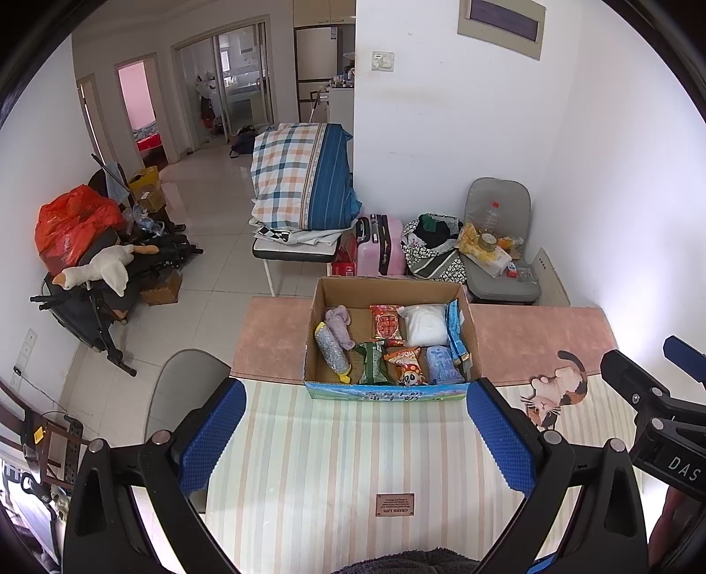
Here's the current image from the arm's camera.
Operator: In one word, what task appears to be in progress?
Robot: Packing
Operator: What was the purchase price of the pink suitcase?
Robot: The photo cannot show that.
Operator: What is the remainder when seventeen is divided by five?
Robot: The remainder is two.
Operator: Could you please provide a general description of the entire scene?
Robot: Two black gripper arms with blue pads extend over a table, where an open cardboard box holds several packets and other small items. Behind the table are chairs, folded bedding, luggage and assorted belongings against white walls. A tiled floor leads to further rooms in the background.
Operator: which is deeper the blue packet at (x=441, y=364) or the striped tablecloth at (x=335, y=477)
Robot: The blue packet.
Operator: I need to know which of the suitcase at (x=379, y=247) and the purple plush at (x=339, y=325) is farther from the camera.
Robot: The suitcase.
